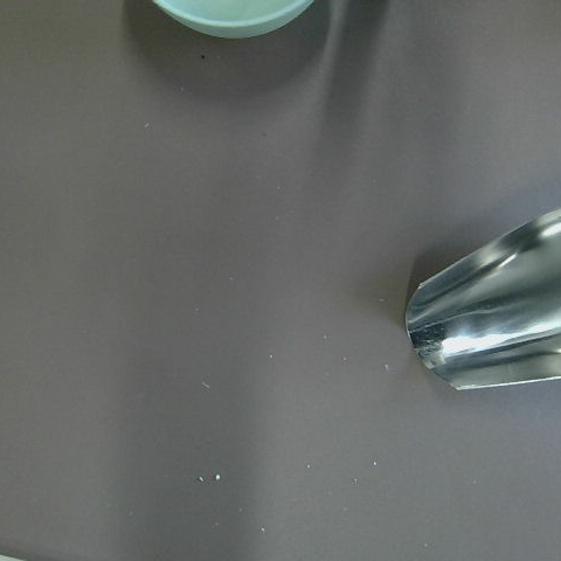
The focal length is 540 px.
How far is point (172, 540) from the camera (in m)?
0.352
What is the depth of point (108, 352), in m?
0.354
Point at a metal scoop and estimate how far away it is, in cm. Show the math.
Location: (549, 303)
Edge pixels: (521, 226), (541, 379)
Size in the image = sqrt((541 - 521)**2 + (379 - 226)**2) = 154 px
True size ~ 9.3 cm
Depth = focal length * true size / size in the image = 540 * 9.3 / 154 = 32.6 cm
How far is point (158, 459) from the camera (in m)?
0.352
